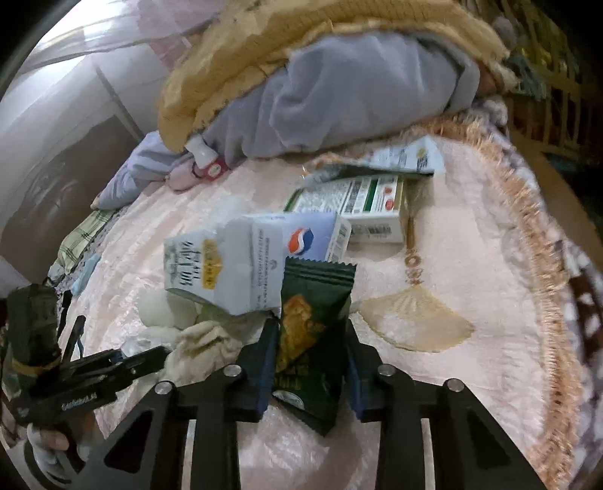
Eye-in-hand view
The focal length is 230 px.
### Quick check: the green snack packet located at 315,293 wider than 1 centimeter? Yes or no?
yes

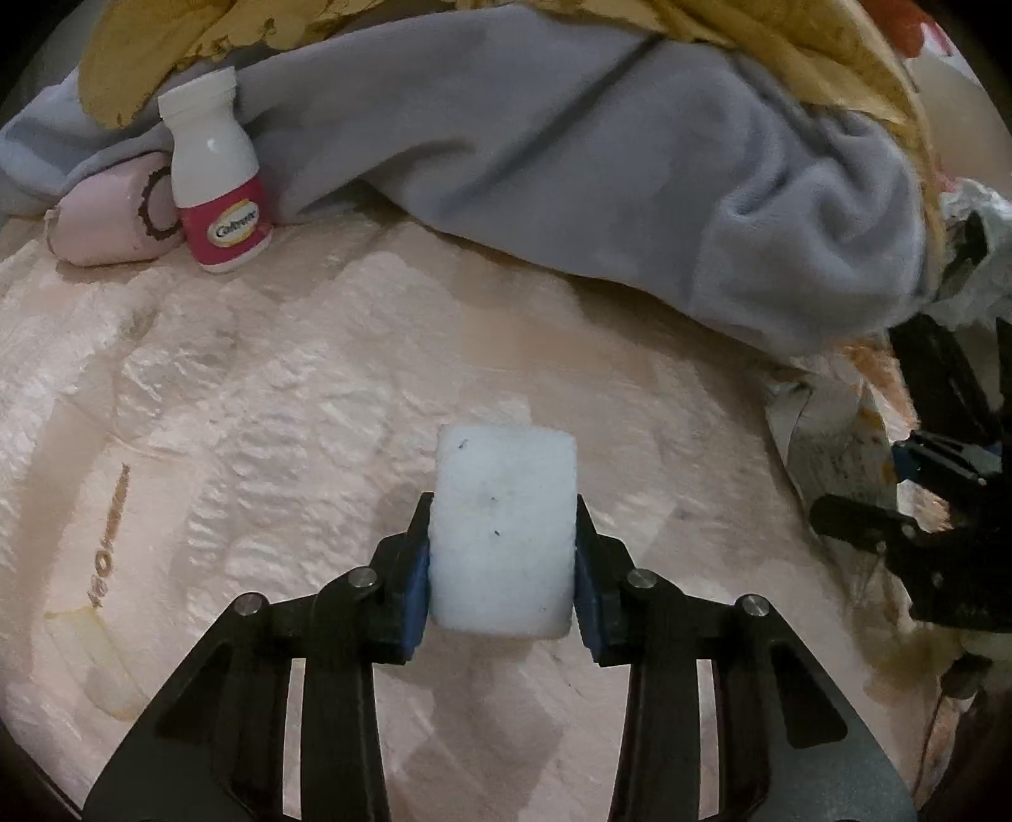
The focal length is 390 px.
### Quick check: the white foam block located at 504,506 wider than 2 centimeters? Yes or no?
yes

